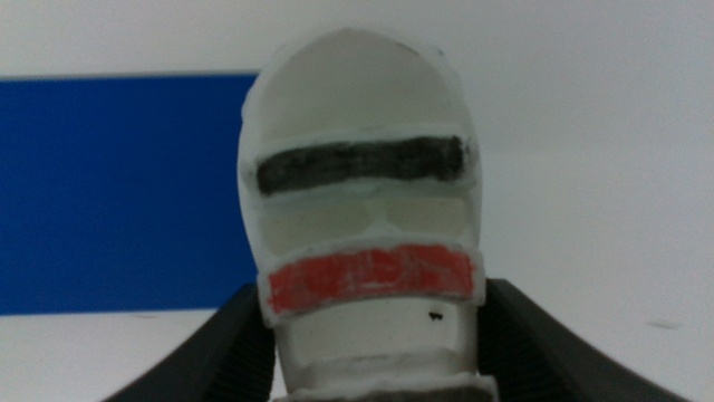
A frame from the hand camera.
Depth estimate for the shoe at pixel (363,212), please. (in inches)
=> The depth is 3.8 in.
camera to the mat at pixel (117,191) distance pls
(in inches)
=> The camera is 7.7 in from the mat at pixel (117,191).
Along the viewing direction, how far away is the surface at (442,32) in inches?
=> 7.6 in, roughly.
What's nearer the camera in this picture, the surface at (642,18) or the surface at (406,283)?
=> The closer one is the surface at (406,283).
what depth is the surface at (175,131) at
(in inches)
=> About 7.6 in from the camera.
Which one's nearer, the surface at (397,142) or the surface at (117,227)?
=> The surface at (397,142) is nearer the lens.
